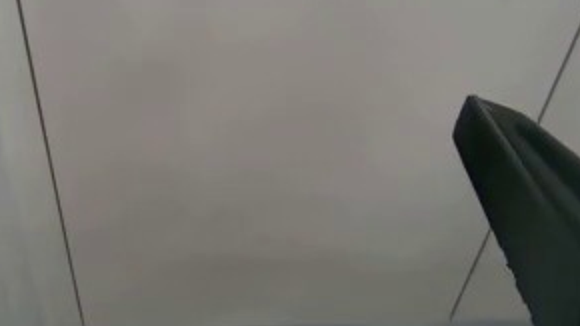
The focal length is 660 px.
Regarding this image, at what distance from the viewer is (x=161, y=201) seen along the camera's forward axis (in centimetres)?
57.9

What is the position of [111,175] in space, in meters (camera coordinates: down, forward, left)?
(0.011, 0.549, 0.156)

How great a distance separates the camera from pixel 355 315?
735 millimetres

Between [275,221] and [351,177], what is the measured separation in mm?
84

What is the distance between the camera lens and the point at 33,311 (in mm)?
608

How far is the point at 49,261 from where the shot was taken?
623mm

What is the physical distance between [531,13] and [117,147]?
324mm

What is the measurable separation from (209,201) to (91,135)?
0.126 m

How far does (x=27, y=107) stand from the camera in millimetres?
492

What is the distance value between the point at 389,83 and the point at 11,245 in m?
0.343

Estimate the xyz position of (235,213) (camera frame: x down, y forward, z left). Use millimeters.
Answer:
(46, 599, 52)

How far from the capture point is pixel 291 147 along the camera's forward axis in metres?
0.548

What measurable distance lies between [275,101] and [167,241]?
0.194 metres

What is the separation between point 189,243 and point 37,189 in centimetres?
15.5

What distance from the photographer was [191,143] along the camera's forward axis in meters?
0.533

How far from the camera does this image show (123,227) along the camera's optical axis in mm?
597

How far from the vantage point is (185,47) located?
0.469 metres

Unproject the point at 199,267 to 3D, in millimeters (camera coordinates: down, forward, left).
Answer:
(105, 650, 93)
